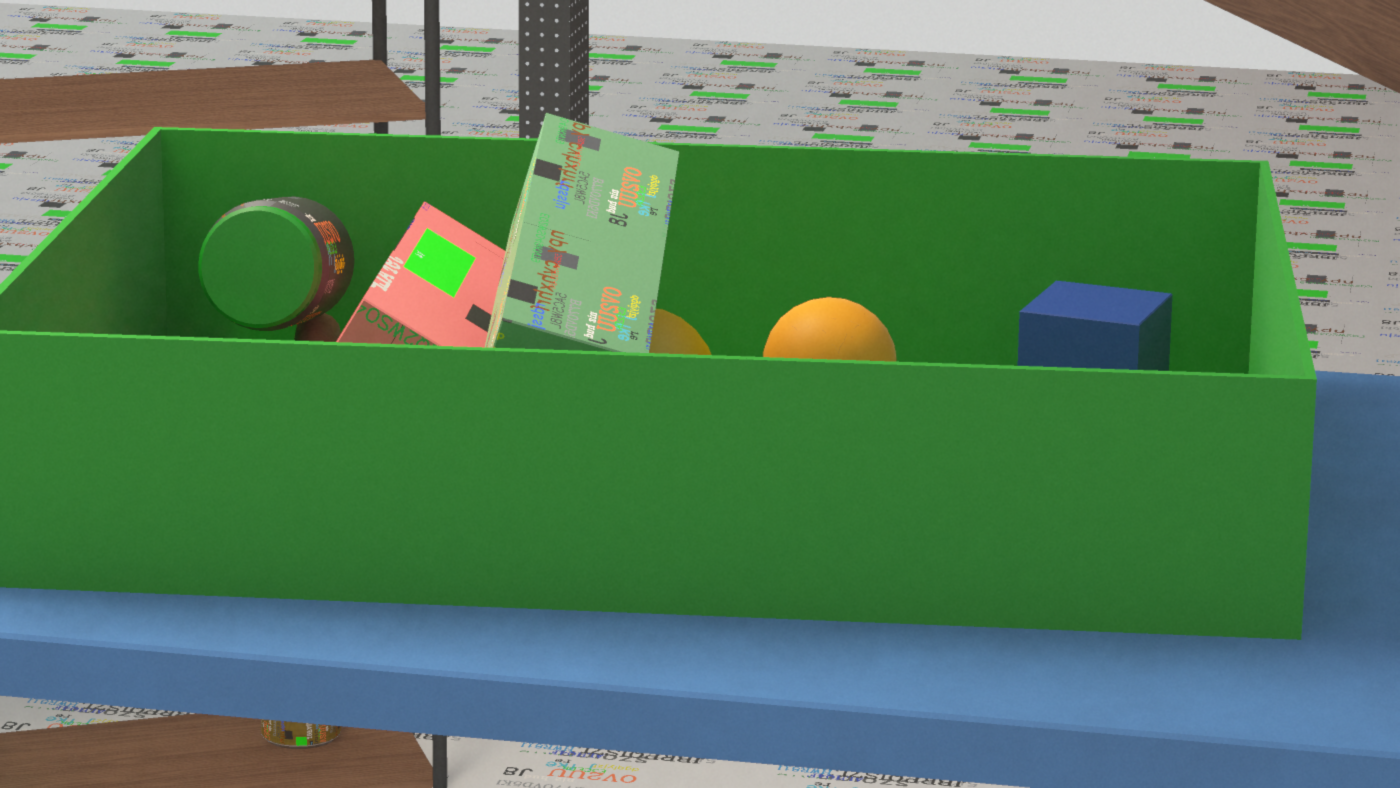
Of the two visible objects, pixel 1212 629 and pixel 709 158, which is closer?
pixel 1212 629

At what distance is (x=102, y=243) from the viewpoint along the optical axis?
1.97 m

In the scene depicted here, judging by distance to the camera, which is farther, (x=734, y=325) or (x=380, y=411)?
(x=734, y=325)

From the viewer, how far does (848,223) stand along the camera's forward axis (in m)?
2.07

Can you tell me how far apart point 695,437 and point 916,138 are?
14.045 ft

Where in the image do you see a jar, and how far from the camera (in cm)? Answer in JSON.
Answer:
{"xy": [276, 263], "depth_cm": 196.2}

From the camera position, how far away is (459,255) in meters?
1.98

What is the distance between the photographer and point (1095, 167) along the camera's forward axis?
204.8cm

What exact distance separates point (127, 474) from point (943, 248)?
530 millimetres

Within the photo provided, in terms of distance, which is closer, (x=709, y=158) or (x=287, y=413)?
(x=287, y=413)

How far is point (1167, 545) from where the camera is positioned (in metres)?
1.69

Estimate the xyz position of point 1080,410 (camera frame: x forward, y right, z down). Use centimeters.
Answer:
(167.7, 16.5, 0.7)

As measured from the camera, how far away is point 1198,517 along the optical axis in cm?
168.6

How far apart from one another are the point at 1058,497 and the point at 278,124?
1691 millimetres

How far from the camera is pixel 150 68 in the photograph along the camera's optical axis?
250.65 inches

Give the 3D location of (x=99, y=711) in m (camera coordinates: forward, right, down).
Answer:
(3.663, -0.571, 0.302)

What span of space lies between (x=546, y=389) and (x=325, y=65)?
1831 millimetres

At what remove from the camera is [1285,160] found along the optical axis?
583.0 centimetres
